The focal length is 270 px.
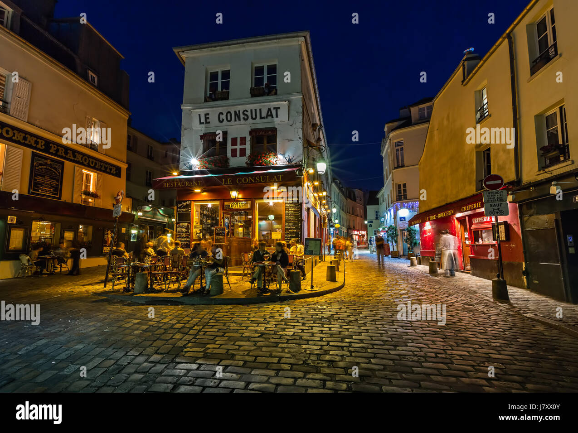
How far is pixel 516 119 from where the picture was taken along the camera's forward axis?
8.94m

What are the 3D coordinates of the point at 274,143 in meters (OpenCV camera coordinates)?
(-0.84, -4.09, 14.92)

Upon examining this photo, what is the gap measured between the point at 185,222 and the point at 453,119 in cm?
1478

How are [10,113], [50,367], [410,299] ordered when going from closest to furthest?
1. [50,367]
2. [410,299]
3. [10,113]

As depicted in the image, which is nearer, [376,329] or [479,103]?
[376,329]

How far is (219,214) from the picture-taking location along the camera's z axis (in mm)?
14398

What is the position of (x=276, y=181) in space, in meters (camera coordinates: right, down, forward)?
(-0.58, -1.65, 12.70)

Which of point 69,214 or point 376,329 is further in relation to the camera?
point 69,214

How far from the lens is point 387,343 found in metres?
4.02

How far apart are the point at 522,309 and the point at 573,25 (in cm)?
733

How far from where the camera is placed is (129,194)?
22739 millimetres

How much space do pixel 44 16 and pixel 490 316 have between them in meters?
25.2

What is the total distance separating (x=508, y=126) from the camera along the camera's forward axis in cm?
934

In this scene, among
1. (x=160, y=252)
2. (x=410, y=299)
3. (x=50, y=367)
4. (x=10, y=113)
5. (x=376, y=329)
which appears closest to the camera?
(x=50, y=367)

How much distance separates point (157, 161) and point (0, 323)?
24275mm

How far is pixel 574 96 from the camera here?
682 centimetres

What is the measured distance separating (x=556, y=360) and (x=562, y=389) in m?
0.97

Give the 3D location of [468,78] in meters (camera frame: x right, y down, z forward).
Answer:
(7.97, -6.15, 11.92)

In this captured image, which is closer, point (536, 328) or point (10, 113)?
point (536, 328)

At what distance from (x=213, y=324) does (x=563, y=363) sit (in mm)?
5208

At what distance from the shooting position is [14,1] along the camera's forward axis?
13579mm

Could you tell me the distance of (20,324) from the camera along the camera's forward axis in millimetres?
5068

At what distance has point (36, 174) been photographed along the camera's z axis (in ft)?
42.9
